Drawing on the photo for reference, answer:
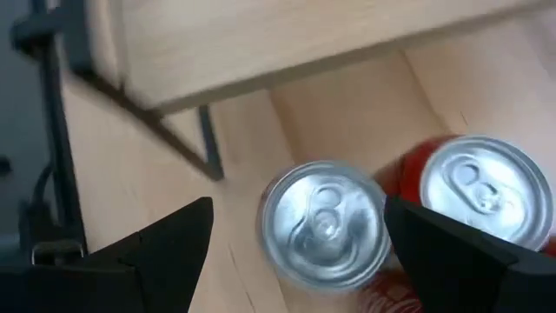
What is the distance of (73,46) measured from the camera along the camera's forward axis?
82 millimetres

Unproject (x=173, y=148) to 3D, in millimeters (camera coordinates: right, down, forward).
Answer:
(-56, -5, 154)

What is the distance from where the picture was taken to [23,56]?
0.297m

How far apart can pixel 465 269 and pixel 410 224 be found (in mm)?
23

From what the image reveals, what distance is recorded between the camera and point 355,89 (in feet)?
0.876

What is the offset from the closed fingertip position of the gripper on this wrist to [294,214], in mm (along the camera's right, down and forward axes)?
(-2, 7, 15)

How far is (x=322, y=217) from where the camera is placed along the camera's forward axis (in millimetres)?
123

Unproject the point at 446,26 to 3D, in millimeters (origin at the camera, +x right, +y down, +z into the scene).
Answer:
(74, -56, 120)

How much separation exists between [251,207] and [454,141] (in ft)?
0.535

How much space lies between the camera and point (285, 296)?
22.5 cm

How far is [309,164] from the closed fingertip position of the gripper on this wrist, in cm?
2.7

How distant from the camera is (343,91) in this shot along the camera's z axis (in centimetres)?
26.7

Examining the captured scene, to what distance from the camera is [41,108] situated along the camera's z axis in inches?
10.95

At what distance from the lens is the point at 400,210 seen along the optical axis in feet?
0.311

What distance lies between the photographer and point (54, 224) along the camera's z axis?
9.10 inches

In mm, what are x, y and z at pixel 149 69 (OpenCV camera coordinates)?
(-53, -37, 119)

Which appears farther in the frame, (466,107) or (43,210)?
(466,107)

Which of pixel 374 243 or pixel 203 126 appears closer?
pixel 374 243

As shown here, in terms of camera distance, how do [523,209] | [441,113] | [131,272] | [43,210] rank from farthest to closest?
1. [441,113]
2. [43,210]
3. [523,209]
4. [131,272]

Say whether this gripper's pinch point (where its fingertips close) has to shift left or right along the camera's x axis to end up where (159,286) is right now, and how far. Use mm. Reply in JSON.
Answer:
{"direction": "left", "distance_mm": 38}

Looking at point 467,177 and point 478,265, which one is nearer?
point 478,265

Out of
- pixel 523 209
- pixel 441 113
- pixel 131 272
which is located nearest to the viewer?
pixel 131 272

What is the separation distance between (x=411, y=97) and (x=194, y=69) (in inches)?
8.56

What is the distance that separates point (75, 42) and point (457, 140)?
0.500 ft

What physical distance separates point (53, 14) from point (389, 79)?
14.08 inches

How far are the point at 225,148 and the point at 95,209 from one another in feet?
0.422

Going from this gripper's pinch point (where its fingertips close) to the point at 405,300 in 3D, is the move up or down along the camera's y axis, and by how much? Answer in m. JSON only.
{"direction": "down", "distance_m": 0.063}
